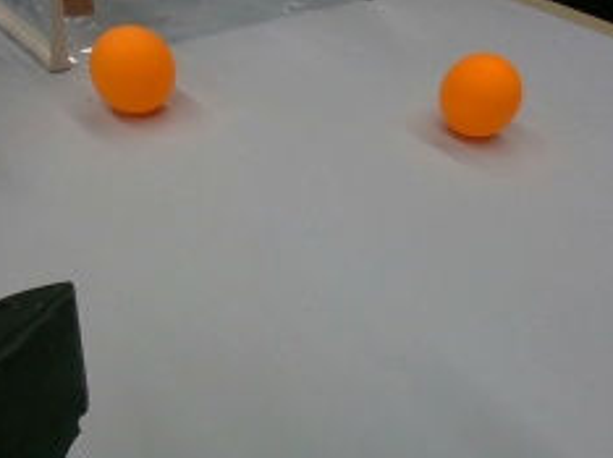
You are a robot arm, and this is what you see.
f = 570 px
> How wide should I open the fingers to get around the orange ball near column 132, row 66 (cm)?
~3.8 centimetres
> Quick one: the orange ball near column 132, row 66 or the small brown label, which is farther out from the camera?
the small brown label
